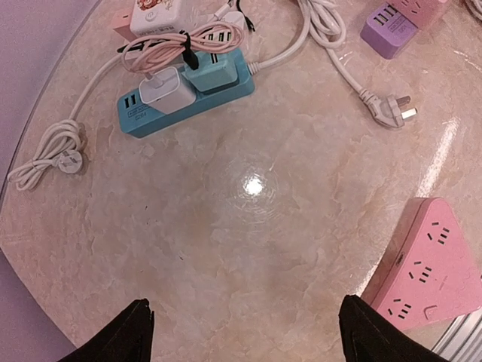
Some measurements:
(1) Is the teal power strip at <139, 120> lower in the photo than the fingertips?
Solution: nope
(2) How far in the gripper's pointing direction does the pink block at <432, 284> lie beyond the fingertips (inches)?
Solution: 2.8 in
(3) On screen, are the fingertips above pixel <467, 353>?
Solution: yep
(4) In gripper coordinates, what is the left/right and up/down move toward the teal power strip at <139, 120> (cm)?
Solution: 11.4 cm left / 2.7 cm up
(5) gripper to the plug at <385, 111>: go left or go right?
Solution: right
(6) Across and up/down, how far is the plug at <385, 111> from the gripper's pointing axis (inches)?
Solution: 5.7 in right / 1.9 in up
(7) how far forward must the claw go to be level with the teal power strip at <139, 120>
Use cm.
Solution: 21.7 cm
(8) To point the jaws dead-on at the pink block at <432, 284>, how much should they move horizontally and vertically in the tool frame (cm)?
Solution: 18.6 cm right / 9.2 cm down
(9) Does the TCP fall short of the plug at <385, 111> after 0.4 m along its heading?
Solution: nope
